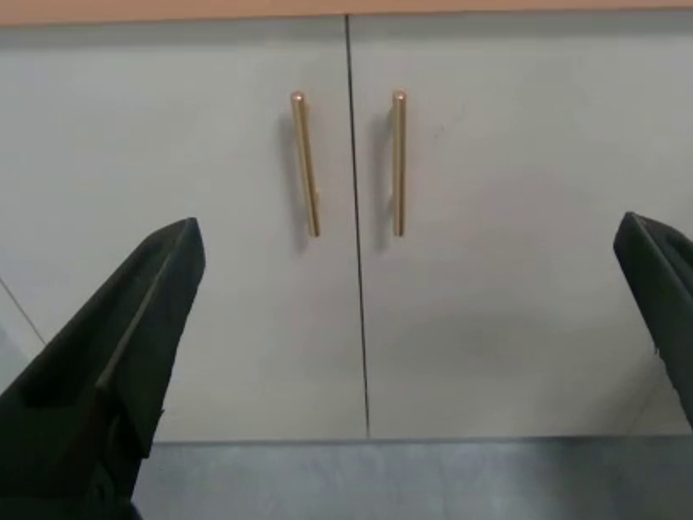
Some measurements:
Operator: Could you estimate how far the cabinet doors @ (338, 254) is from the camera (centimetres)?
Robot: 61.2cm.
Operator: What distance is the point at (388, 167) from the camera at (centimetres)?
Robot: 52.4cm.
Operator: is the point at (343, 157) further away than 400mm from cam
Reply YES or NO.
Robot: YES.
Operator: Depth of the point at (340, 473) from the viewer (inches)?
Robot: 39.0in.
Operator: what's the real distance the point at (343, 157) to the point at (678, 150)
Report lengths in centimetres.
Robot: 31.3cm.
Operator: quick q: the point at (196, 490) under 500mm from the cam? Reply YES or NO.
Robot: NO.
